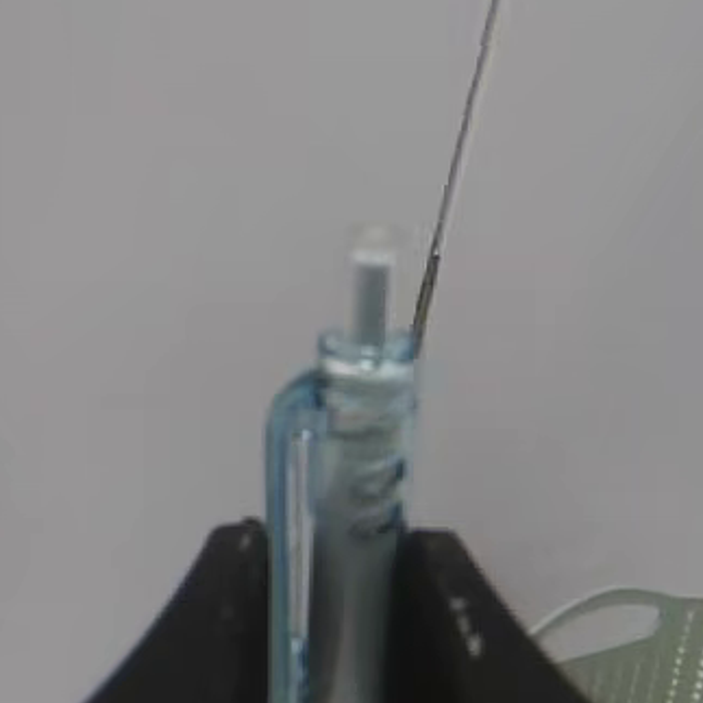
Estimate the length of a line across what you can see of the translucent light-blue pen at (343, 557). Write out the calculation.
Real size ≈ 1.3 cm
Opposite edges: (271, 553), (395, 561)
Size in pixels = √((395 − 271)² + (561 − 553)²) = 124 px
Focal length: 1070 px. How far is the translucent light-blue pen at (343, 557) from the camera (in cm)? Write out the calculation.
Distance from the camera = focal length × real size / size in pixels = 1070 × 1.3 / 124 = 11.2 cm
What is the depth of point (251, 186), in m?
0.324
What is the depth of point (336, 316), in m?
0.358
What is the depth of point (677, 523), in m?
0.524
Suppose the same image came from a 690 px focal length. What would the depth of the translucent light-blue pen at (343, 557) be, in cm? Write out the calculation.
Distance from the camera = focal length × real size / size in pixels = 690 × 1.3 / 124 = 7.2 cm
